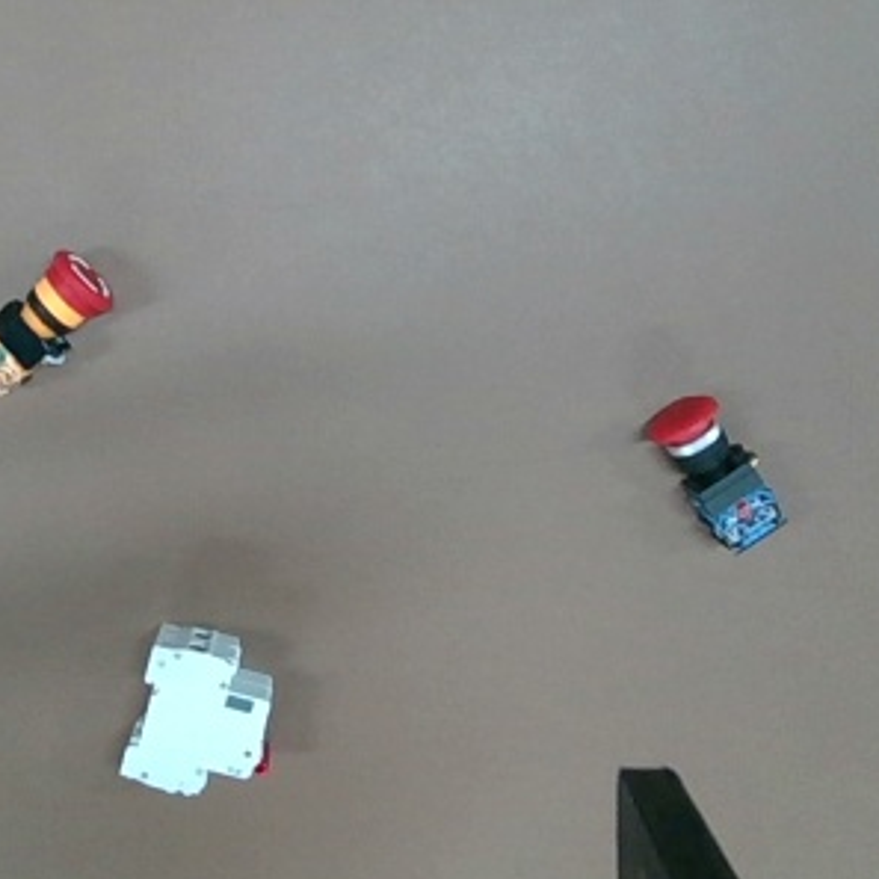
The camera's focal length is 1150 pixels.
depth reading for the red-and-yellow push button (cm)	56.3
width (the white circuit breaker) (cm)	6.5
